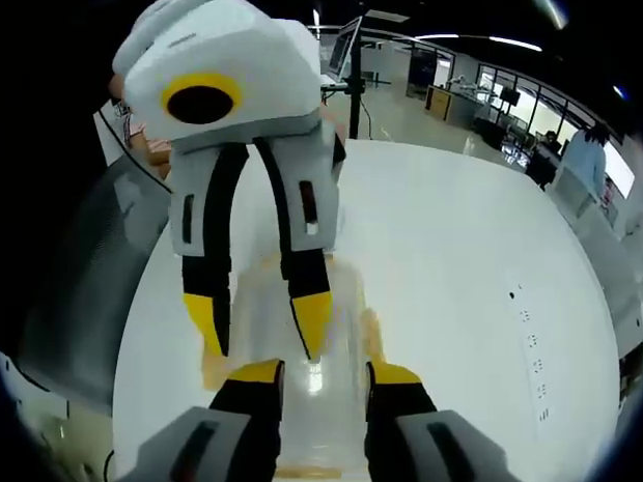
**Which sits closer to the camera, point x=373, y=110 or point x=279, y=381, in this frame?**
point x=279, y=381

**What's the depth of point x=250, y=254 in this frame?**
291 mm

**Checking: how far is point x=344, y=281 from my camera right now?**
262 mm

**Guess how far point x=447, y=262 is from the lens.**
283 mm

